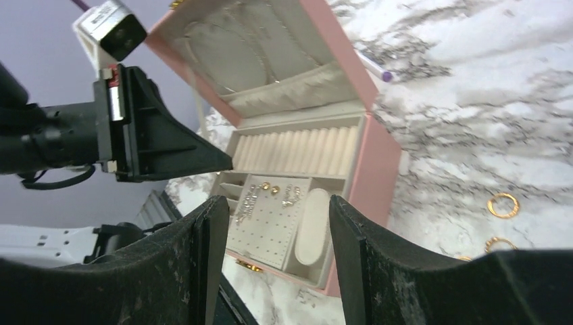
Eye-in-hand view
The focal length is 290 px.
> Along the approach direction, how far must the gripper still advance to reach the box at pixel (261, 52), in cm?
Approximately 20.5 centimetres.
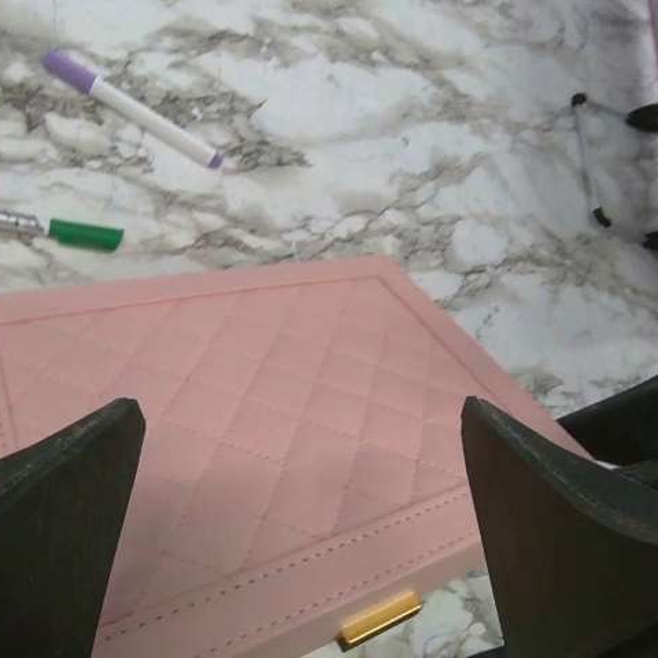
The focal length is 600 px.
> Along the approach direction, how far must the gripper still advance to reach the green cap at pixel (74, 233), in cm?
Approximately 18.9 centimetres.
